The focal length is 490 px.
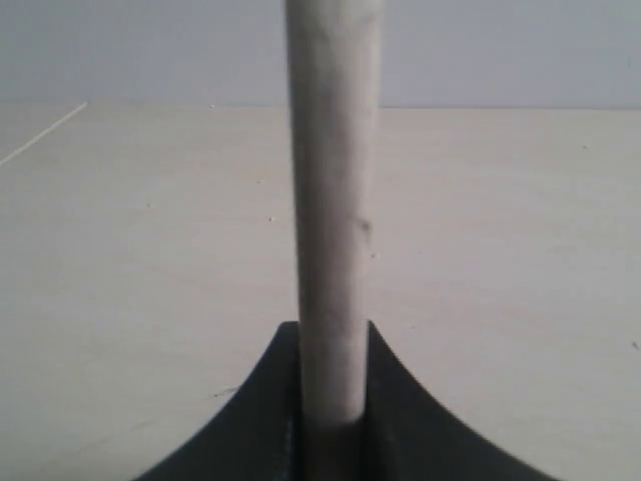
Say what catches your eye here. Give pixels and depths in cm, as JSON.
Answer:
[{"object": "paint brush", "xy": [331, 200], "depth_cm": 6.6}]

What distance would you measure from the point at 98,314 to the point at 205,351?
9.1 cm

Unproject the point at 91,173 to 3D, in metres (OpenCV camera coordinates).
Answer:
(-0.229, -0.048, 0.501)

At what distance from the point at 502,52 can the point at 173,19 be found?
0.339m

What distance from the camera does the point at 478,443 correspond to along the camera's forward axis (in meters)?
0.069

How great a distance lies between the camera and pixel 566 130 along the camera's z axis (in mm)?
454

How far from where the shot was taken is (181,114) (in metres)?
0.592

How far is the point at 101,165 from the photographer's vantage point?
512 mm

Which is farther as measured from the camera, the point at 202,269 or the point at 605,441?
the point at 202,269

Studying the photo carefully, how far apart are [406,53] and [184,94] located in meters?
0.267

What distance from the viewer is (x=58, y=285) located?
367 mm

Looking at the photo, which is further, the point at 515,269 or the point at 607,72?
the point at 607,72

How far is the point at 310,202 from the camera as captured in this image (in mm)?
66

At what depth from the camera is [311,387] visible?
0.266 ft

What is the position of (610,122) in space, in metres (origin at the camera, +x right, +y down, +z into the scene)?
(0.266, -0.090, 0.455)

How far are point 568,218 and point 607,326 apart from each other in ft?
0.330

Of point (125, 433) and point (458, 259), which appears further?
point (458, 259)

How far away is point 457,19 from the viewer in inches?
18.05
